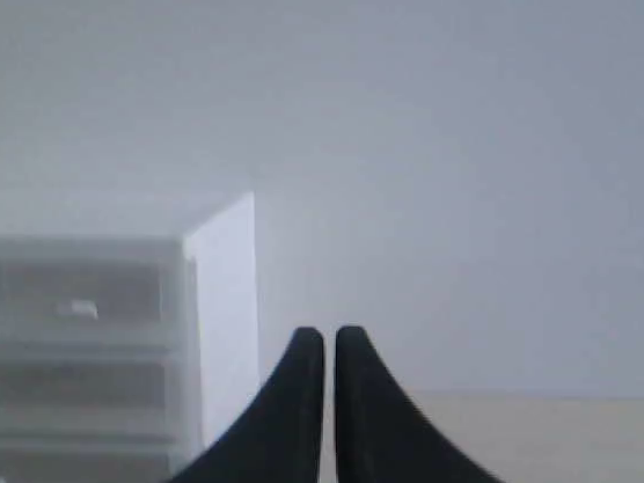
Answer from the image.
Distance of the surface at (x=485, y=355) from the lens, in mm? 694 millimeters
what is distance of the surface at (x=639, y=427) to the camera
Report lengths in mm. 597 millimeters
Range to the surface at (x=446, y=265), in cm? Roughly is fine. 67 centimeters
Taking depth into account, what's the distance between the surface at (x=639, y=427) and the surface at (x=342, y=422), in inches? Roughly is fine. 24 inches
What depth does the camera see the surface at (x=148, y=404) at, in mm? 488 millimeters
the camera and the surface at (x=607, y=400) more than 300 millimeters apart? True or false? true
